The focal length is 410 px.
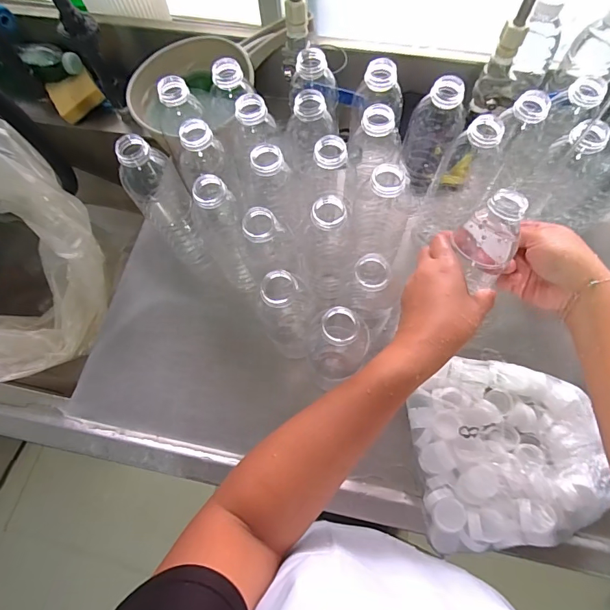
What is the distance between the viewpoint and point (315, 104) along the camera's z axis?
0.423 meters

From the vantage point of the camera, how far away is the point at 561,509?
41.8 centimetres

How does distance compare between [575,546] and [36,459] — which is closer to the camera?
[575,546]

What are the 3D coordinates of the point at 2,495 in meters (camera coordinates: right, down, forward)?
(-0.969, 0.609, 1.304)

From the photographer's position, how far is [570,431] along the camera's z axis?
1.484 ft

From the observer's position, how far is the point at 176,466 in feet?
1.592

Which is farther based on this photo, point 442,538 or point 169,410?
point 169,410

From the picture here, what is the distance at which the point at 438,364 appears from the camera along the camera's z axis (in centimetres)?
34.2

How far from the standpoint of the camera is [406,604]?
27.5cm

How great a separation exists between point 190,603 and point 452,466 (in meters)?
0.308

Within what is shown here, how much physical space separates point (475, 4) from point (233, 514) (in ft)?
2.849

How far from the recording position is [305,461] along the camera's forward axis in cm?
31.4

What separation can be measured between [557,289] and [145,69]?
579 millimetres

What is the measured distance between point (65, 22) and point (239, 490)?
0.628 m

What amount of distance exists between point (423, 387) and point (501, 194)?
236 millimetres

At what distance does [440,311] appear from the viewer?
0.351 metres

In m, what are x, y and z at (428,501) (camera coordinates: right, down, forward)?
(0.135, 0.216, 0.447)

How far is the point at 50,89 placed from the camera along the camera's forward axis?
684 mm

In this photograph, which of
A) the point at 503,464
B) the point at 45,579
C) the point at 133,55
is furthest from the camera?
the point at 45,579

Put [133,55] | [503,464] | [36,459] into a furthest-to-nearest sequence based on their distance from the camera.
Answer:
1. [36,459]
2. [133,55]
3. [503,464]

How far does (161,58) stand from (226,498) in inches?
22.47

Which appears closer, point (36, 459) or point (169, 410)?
point (169, 410)

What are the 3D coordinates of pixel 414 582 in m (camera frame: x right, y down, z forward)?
(0.084, 0.213, 0.313)
